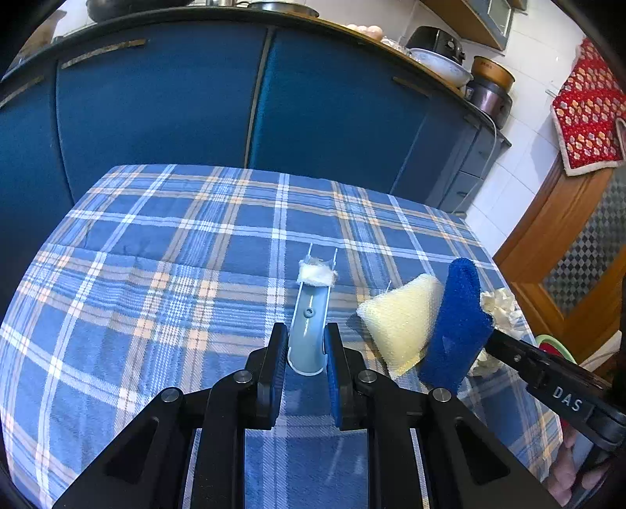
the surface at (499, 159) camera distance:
34.7 inches
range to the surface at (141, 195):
8.3 inches
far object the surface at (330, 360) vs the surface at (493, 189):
The surface at (493, 189)
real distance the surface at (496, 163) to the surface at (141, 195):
57.5 inches
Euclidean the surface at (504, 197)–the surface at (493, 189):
3.2 inches
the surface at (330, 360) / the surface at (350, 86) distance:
20.5 inches
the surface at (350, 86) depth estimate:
15.6 inches
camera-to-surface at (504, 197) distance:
36.6 inches
